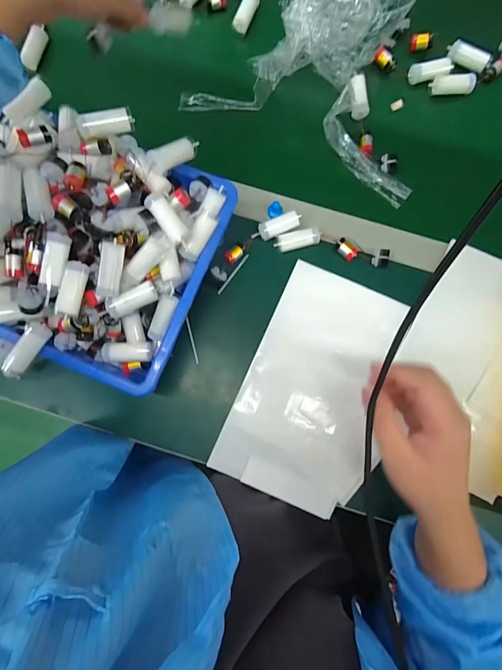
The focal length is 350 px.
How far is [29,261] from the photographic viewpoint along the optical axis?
0.324 metres

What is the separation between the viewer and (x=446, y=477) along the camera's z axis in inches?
11.09

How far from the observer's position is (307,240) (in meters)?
0.414

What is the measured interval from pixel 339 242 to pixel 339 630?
369mm

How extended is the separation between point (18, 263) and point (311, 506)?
39.0 centimetres

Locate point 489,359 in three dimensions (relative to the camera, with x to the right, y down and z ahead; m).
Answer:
(0.272, 0.027, 0.397)

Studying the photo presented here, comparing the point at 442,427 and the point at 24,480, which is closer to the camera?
the point at 24,480

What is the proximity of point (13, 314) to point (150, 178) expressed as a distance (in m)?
0.190

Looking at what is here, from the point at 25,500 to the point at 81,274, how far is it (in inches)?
7.61

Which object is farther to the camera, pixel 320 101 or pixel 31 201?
pixel 320 101

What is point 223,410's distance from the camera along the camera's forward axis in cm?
40.3

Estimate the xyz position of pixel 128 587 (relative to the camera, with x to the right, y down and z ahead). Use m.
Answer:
(-0.062, 0.128, 0.178)

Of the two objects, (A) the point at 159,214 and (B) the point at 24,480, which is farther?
(A) the point at 159,214

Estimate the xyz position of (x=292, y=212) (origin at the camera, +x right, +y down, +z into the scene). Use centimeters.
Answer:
(4.9, -14.4, 41.0)

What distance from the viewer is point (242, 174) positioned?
0.604m

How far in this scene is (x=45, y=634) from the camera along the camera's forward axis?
145mm

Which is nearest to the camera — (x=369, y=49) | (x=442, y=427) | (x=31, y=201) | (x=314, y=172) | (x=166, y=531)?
(x=166, y=531)

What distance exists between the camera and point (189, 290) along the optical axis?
0.358 meters

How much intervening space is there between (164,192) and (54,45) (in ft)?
1.085

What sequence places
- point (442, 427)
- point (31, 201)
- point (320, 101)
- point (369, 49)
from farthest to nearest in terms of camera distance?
point (320, 101) → point (369, 49) → point (31, 201) → point (442, 427)

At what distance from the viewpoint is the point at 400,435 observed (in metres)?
0.296

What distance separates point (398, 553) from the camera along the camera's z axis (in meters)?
0.335

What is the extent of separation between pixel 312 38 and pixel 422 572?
57.9cm
